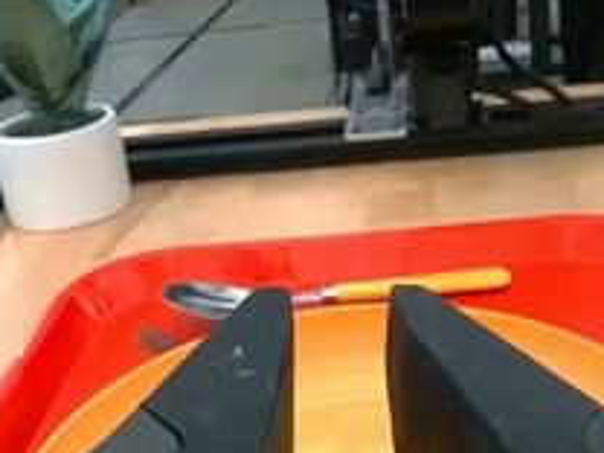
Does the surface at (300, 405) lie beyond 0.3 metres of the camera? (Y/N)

Y

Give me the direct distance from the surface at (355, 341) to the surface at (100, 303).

It comes to 0.179 metres.

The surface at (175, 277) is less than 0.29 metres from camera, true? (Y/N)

N

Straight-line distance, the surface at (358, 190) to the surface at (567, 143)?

It's about 0.171 metres.

